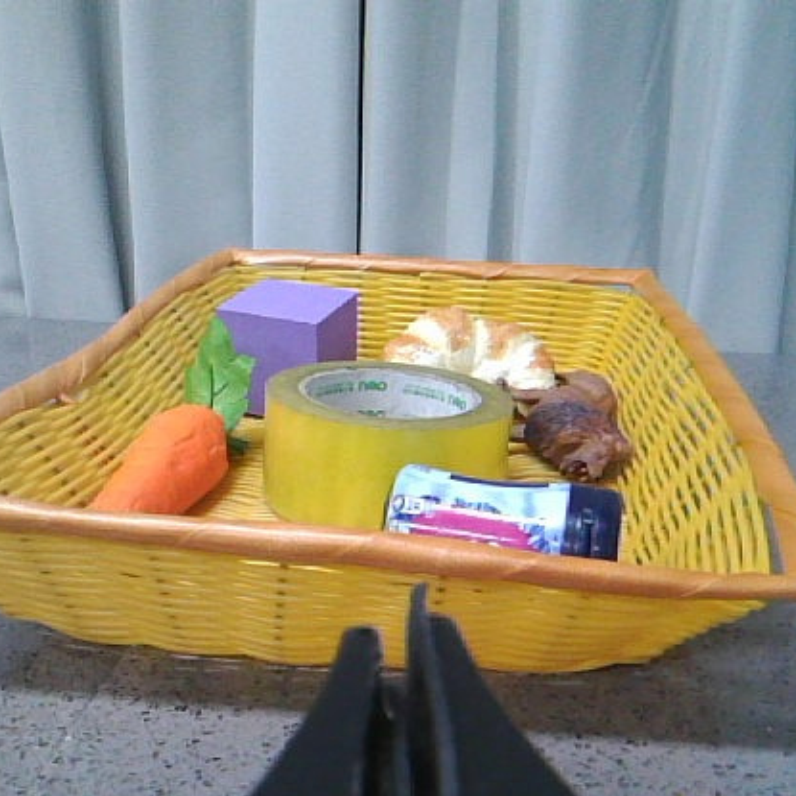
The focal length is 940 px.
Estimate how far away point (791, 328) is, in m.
0.758
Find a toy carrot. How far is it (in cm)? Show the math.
Position in the image: (173, 461)
Edges: (156, 414), (227, 461)
Size in the image = √((227 − 156)² + (461 − 414)²) = 85 px
Actual size ≈ 3.7 cm
Distance = focal length × actual size ÷ size in the image = 940 × 3.7 ÷ 85 = 40.9 cm
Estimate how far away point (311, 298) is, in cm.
52.4
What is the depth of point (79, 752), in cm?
27.2
